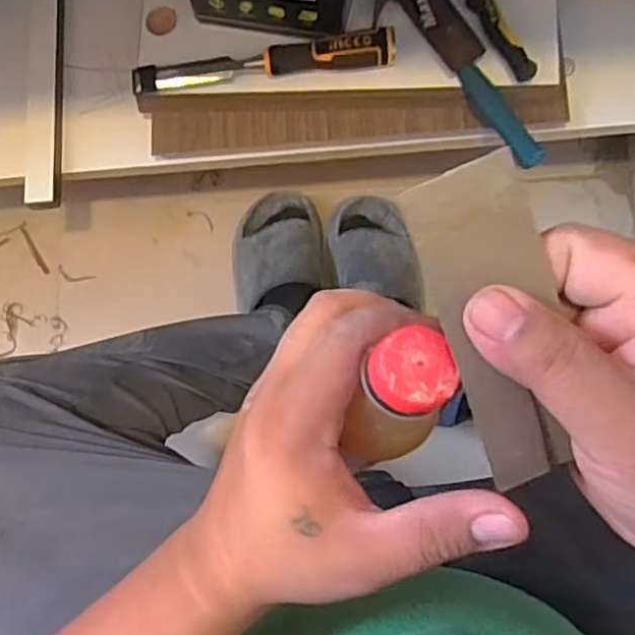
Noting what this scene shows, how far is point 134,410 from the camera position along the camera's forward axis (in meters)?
0.558

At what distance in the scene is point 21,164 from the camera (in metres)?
0.709

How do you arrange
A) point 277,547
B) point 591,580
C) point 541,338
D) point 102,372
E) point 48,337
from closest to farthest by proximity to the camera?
1. point 541,338
2. point 277,547
3. point 591,580
4. point 102,372
5. point 48,337

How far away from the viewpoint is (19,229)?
86.8 centimetres

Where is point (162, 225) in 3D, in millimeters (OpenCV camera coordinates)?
(-215, -126, 870)

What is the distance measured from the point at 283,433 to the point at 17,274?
0.738 meters

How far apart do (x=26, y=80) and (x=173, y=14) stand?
0.624ft

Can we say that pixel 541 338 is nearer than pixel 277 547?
Yes

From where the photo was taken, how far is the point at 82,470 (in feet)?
1.470

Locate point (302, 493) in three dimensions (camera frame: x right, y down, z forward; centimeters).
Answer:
(-0.6, 6.7, 24.4)

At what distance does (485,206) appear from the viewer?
221 mm

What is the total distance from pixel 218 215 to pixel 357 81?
271 millimetres

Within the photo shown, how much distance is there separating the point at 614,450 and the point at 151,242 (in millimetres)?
749

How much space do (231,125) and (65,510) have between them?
0.452 m

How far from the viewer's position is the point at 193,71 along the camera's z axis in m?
0.687

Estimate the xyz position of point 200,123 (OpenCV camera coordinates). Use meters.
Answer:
(-0.131, -0.214, 0.712)

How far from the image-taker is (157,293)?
0.861 m

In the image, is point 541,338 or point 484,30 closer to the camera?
point 541,338

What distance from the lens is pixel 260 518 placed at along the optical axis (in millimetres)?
250

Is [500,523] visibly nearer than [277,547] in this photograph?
Yes

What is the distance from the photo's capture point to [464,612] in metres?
0.326

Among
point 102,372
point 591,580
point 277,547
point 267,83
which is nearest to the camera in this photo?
point 277,547

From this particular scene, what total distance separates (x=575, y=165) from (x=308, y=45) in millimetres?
405
